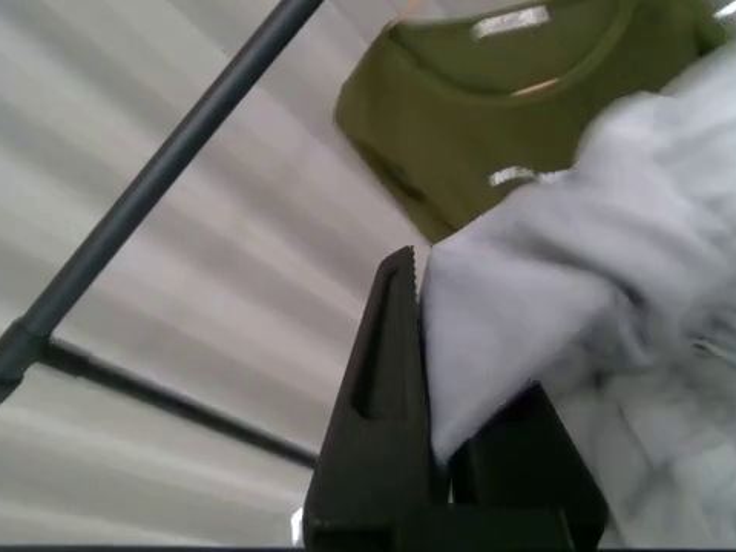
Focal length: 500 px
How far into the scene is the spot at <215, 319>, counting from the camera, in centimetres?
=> 116.2 centimeters.
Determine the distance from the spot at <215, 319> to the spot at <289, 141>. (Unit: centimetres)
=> 44.1 centimeters.
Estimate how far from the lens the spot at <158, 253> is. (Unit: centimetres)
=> 104.0 centimeters.
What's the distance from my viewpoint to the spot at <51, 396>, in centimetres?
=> 104.4 centimeters.
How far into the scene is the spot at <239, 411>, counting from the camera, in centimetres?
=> 126.4 centimeters.
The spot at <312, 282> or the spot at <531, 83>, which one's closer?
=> The spot at <531, 83>.
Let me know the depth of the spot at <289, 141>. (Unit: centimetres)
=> 106.1 centimeters.
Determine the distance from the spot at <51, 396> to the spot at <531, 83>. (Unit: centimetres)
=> 108.7 centimeters.
